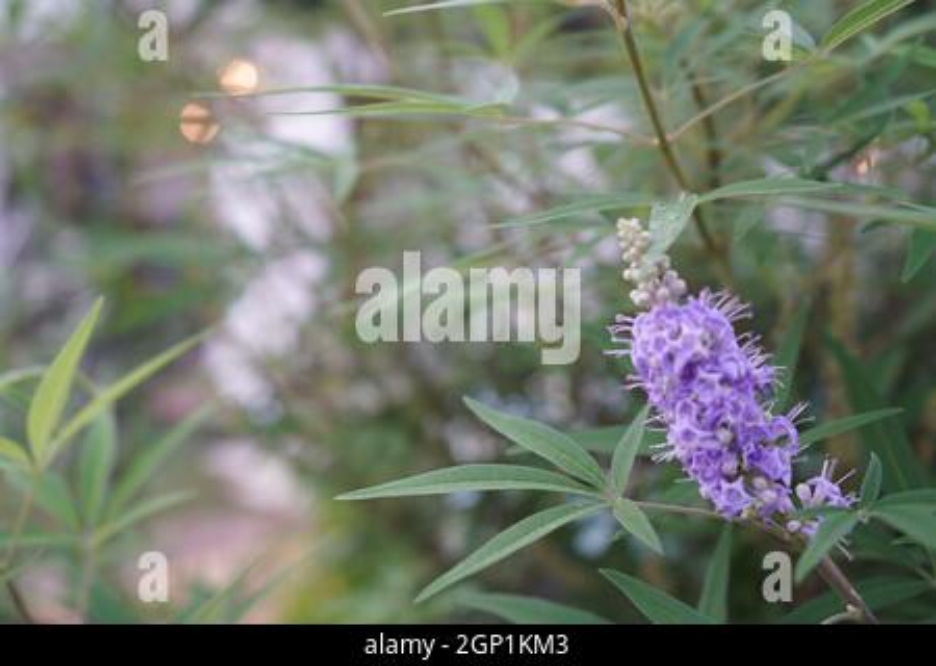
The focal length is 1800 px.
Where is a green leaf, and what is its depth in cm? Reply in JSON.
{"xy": [473, 481], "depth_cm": 56.1}
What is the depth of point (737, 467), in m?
0.544
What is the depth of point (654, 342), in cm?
53.6
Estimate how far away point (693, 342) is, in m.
0.530
